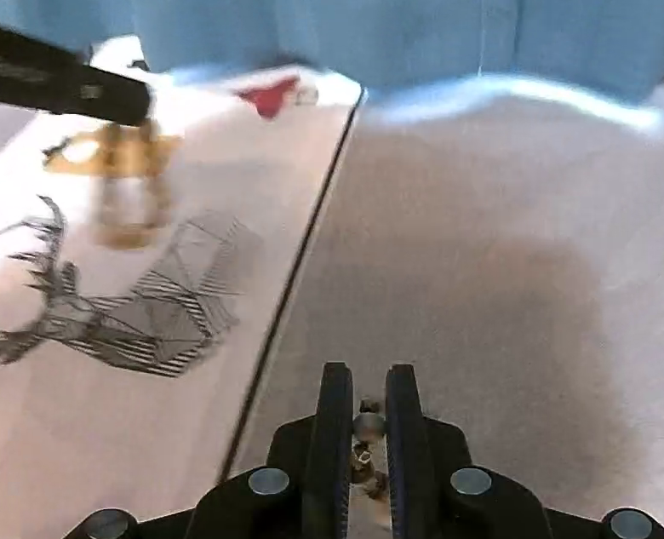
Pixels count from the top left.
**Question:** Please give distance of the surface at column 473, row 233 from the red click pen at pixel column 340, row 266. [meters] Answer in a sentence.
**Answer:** I can't answer that: there isn't a red click pen in the photo.

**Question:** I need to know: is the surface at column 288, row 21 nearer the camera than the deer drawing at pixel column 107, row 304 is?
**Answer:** no

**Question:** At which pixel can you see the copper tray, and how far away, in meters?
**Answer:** I can't spot any copper tray.

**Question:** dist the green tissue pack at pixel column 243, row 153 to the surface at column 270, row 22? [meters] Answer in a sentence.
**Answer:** I don't see a green tissue pack.

